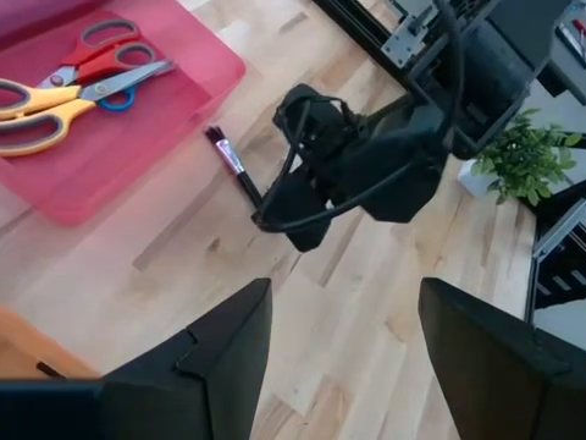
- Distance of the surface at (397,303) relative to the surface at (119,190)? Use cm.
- 34.6 centimeters
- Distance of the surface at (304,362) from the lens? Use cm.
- 40.6 centimeters
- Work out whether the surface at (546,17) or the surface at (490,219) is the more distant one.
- the surface at (490,219)
